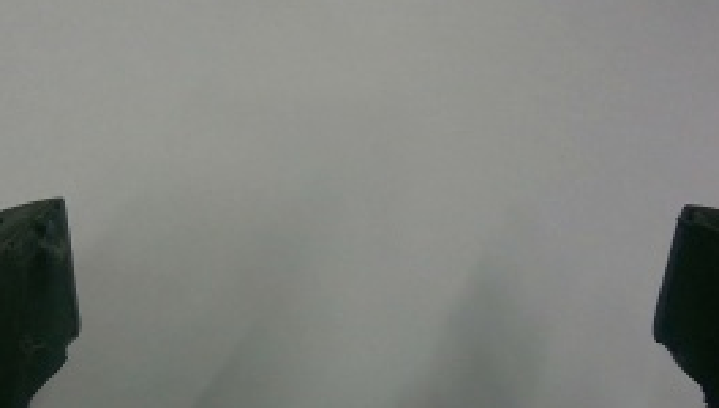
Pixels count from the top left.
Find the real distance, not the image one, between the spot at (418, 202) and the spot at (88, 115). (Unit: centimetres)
9.5
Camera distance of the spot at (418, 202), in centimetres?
16.1
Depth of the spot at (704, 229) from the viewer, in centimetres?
8.3
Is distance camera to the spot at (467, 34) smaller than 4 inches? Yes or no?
no
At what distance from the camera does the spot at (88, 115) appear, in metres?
0.160
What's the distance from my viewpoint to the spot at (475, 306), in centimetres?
14.7
